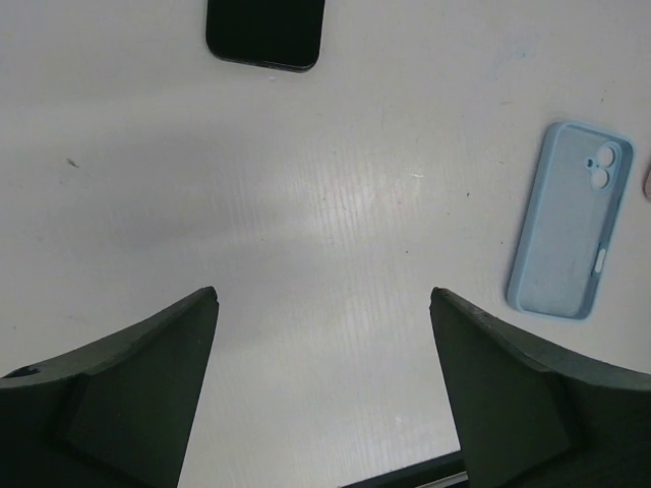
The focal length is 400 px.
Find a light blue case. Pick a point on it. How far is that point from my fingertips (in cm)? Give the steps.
Where the fingertips would meet: at (323, 296), depth: about 14.9 cm
Light blue case: at (571, 218), depth: about 31.3 cm
Ahead = object depth - fingertip depth = 31.3 - 14.9 = 16.4 cm
Right of the fingertips: about 19.4 cm
Down from the fingertips: about -4.3 cm
Distance = sqrt(ahead^2 + right^2 + down^2) = sqrt(16.4^2 + 19.4^2 + (-4.3)^2) = 25.8 cm
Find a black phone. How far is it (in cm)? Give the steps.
Position in the image: (262, 33)
Edge pixels: (206, 35), (320, 35)
Size in the image = 320 - 206 = 114 px
Real size: about 7.1 cm
Distance from the camera = focal length * real size / size in the image = 400 * 7.1 / 114 = 24.9 cm
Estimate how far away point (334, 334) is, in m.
0.286
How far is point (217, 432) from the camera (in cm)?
27.8
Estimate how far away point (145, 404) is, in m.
0.092
